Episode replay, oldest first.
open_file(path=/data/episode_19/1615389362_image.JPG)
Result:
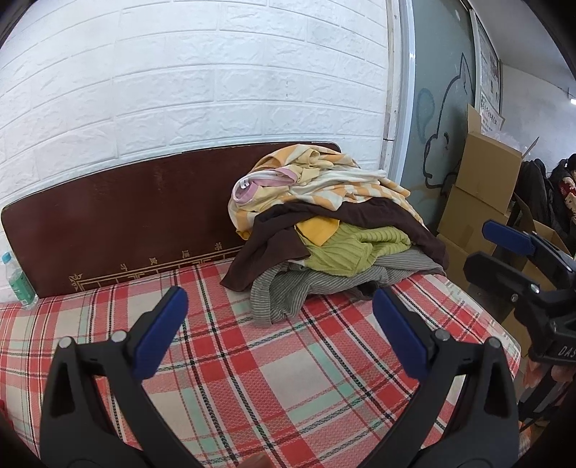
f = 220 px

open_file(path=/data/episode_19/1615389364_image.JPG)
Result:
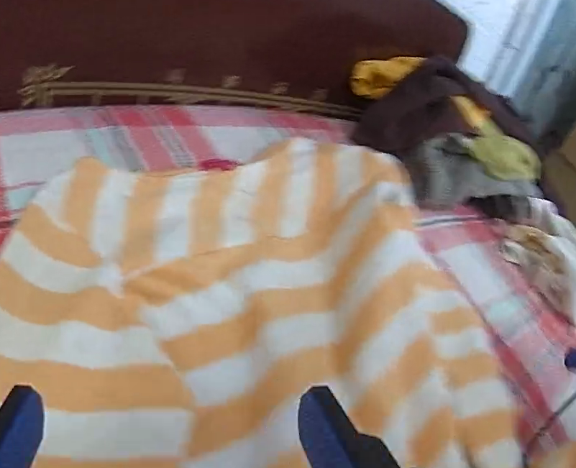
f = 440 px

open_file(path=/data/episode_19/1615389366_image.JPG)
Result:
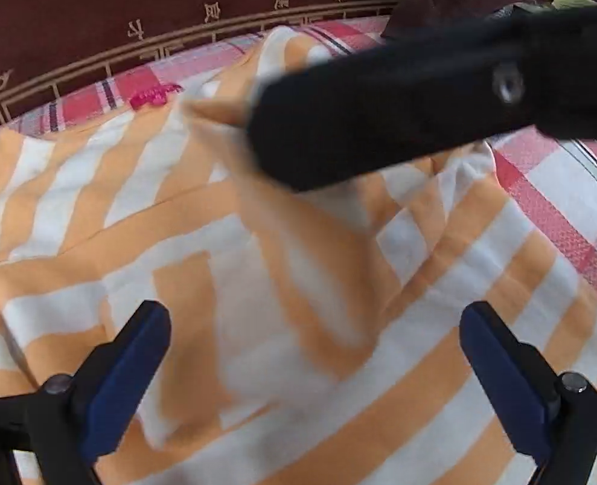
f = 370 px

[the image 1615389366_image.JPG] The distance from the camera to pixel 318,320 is 7 inches.
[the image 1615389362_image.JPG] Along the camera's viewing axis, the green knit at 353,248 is 14 inches out.
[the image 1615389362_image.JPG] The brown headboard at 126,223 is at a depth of 14 inches.
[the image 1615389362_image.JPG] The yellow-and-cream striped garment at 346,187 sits 16 inches from the camera.
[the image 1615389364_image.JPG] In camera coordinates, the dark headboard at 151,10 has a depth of 15 inches.
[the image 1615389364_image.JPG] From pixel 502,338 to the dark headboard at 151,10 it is 19 inches.
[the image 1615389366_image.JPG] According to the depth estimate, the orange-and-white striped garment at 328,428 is 6 inches from the camera.
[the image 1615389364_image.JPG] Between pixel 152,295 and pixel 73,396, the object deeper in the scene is pixel 152,295.
